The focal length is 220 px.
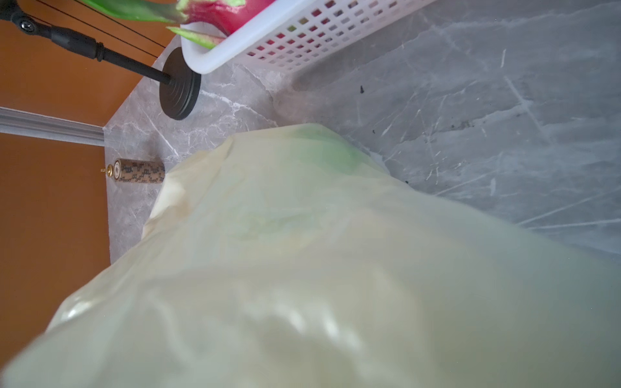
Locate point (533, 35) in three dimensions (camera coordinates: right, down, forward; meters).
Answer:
(0.152, -0.094, 0.143)

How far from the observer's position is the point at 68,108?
1.829ft

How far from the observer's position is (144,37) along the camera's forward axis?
424 millimetres

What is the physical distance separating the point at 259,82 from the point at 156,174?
0.27 meters

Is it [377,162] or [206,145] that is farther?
[206,145]

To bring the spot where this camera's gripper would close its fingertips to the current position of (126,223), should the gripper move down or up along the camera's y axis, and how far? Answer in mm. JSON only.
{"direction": "down", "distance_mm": 29}

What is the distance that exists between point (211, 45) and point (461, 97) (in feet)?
0.64

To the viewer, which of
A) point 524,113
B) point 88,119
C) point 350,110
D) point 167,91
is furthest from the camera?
point 88,119

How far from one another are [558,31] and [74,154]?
0.94 m

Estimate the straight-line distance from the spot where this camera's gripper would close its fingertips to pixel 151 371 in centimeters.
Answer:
8.1

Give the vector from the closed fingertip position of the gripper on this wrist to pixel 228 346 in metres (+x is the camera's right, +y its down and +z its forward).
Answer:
(-0.036, 0.023, 0.013)

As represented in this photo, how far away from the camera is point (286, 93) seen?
25.8 cm

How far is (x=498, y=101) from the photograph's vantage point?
15.2 cm

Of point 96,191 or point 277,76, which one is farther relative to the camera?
point 96,191

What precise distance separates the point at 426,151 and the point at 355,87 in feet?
0.28

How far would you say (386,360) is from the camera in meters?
0.10

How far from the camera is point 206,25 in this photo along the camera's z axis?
0.561 feet

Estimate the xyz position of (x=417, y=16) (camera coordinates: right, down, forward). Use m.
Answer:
(0.095, -0.134, 0.182)

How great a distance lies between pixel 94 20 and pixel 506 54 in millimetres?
582

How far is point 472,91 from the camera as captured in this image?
16.0 cm

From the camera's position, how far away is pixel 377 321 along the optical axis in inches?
4.42

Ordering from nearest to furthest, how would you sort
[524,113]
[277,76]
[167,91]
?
[524,113] < [277,76] < [167,91]

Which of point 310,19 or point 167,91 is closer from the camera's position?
point 310,19

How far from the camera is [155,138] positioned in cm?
44.7

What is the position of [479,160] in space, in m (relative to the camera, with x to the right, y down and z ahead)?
(0.127, -0.019, 0.157)

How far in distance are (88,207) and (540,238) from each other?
0.88 m

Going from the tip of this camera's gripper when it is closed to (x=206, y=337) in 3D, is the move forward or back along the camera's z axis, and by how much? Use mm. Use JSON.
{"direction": "back", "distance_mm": 18}
